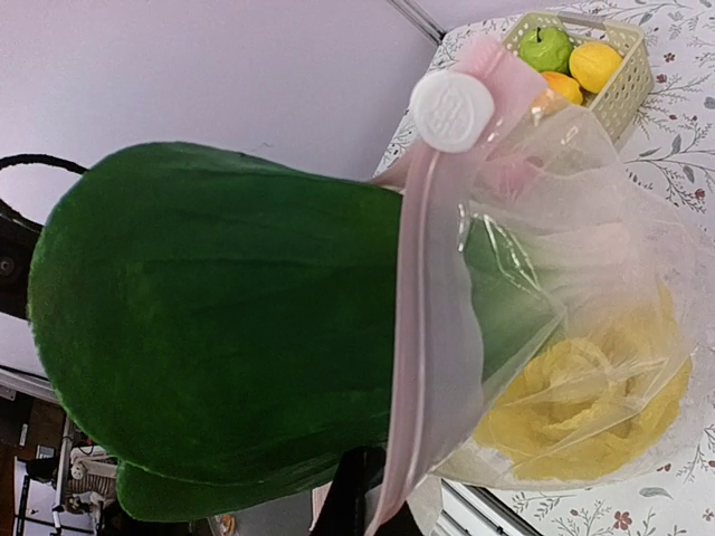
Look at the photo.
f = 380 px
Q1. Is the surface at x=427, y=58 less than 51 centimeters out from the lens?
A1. no

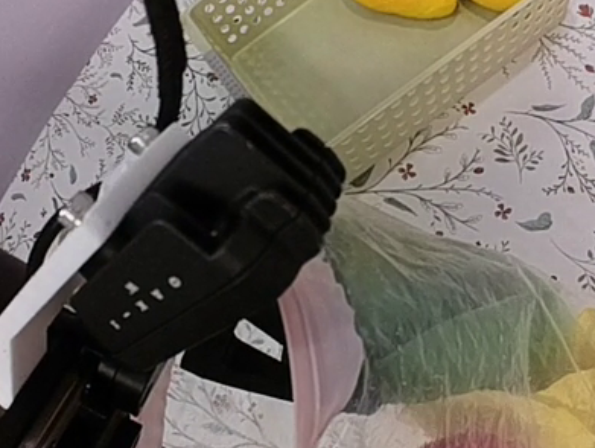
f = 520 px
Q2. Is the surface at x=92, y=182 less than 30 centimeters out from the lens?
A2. no

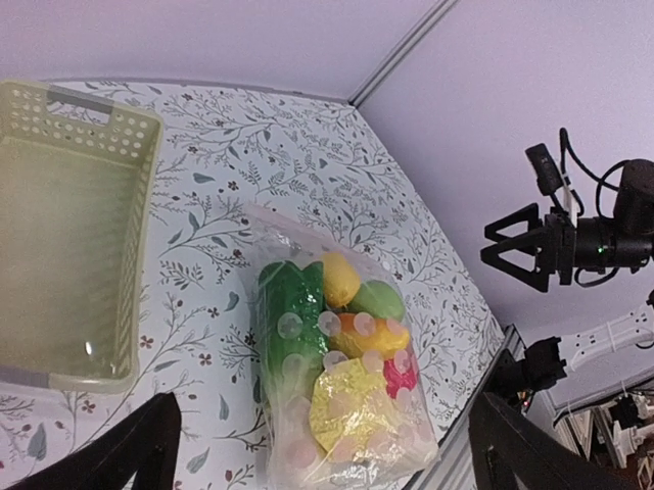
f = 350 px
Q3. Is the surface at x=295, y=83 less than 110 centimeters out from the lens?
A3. yes

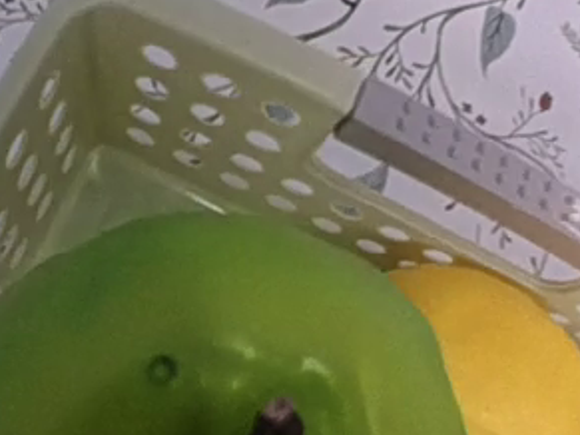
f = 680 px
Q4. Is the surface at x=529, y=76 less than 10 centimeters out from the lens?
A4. no

